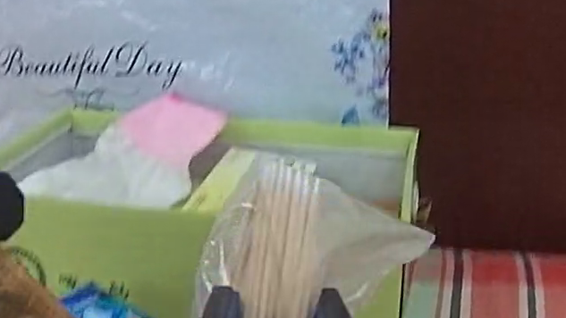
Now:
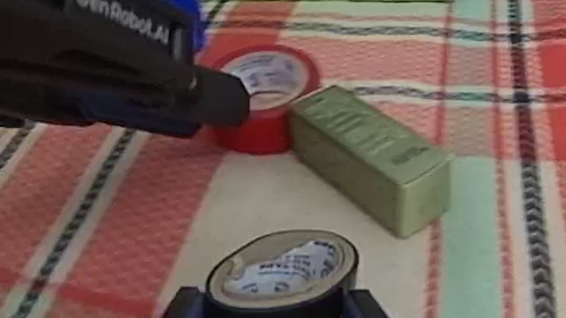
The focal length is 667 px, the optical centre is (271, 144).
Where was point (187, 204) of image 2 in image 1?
out of view
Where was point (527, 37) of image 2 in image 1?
out of view
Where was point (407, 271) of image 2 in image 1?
out of view
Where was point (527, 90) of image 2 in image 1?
out of view
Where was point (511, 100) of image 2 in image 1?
out of view
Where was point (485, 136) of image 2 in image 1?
out of view
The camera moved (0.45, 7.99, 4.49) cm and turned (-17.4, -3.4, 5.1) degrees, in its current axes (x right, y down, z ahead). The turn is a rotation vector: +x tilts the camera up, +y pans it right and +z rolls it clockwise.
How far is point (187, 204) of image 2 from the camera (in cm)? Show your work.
Same point in image 1: out of view, so can't triangulate
Estimated depth ≈ 22.7 cm
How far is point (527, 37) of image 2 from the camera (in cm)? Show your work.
Same point in image 1: out of view, so can't triangulate
Estimated depth ≈ 29.2 cm
